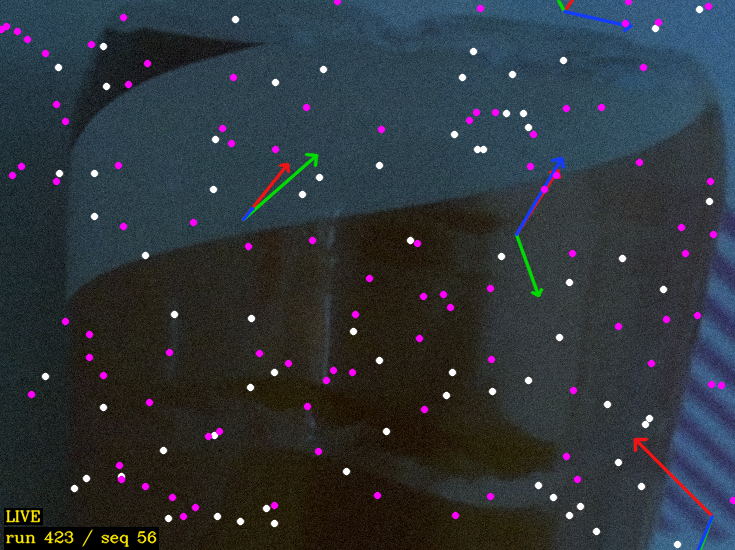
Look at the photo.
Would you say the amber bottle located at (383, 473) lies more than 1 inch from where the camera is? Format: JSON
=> {"value": true}
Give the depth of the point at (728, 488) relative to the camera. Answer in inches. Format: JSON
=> {"value_in": 9.3}
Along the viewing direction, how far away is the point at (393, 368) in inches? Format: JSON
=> {"value_in": 2.7}
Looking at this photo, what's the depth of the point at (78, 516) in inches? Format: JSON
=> {"value_in": 3.2}
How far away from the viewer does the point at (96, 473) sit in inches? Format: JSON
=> {"value_in": 3.1}
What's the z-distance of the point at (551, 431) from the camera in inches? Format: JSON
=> {"value_in": 2.9}
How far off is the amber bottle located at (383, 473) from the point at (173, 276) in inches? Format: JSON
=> {"value_in": 0.8}
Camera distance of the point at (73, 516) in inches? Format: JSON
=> {"value_in": 3.3}
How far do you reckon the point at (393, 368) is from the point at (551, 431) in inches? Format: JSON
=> {"value_in": 0.5}
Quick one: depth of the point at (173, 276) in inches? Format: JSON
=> {"value_in": 2.8}
